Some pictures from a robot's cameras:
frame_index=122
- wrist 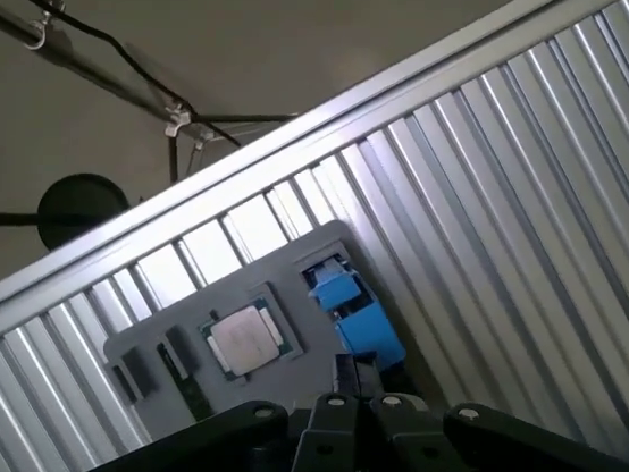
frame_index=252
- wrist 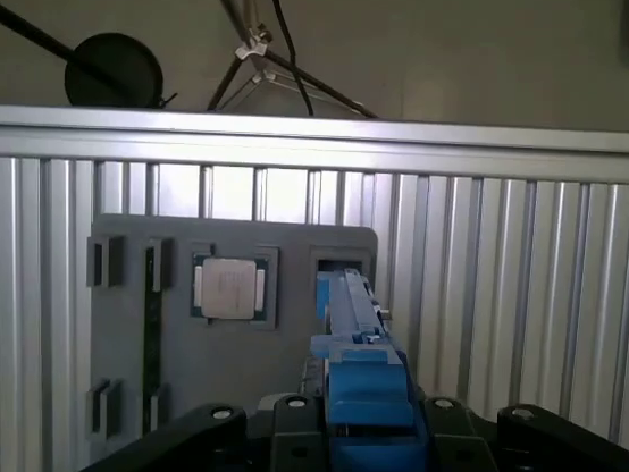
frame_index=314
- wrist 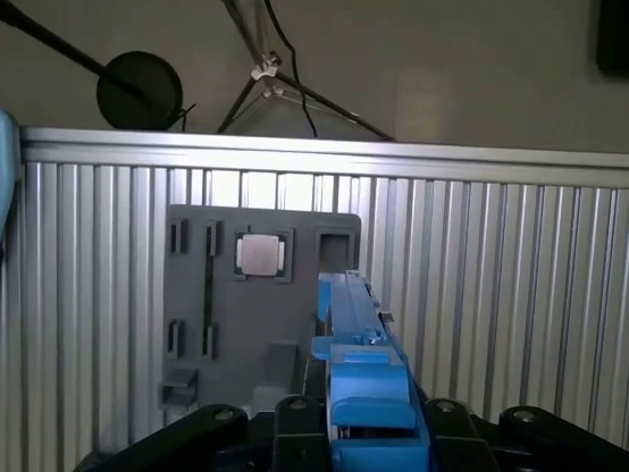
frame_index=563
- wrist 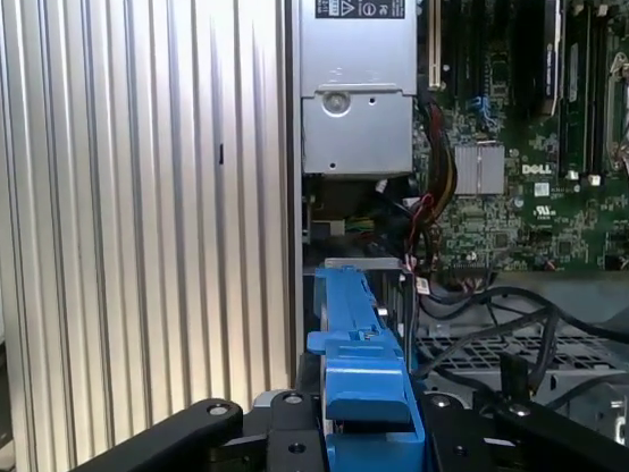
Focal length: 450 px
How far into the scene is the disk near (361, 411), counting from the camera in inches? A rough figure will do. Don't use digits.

four inches

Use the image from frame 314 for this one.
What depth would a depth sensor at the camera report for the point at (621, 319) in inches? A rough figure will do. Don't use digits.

nineteen inches

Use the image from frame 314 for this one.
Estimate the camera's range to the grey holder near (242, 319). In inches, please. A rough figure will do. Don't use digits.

nineteen inches

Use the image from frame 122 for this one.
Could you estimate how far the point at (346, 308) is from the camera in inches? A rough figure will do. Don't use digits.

eight inches

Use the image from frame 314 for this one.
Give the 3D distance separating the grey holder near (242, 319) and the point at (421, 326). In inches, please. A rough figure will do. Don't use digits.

eight inches

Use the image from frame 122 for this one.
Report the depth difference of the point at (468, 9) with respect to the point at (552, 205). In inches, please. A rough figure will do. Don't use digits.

thirty-two inches

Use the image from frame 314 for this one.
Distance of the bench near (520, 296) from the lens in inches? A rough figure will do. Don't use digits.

nineteen inches

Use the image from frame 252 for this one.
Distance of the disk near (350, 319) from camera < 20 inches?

yes

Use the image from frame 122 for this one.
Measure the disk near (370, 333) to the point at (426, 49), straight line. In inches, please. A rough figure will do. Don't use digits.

ten inches

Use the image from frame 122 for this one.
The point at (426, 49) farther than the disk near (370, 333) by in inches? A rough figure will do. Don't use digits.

six inches

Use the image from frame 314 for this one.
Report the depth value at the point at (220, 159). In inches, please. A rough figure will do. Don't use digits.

nineteen inches

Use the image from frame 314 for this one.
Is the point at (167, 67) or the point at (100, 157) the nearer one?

the point at (100, 157)

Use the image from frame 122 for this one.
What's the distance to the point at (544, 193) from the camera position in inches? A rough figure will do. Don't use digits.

thirteen inches

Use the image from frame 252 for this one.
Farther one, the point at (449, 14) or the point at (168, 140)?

the point at (449, 14)

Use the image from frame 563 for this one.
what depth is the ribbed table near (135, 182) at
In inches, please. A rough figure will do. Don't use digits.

eighteen inches

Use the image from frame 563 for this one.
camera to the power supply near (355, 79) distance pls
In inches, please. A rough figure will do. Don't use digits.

ten inches

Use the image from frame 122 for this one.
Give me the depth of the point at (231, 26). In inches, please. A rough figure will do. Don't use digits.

forty-five inches

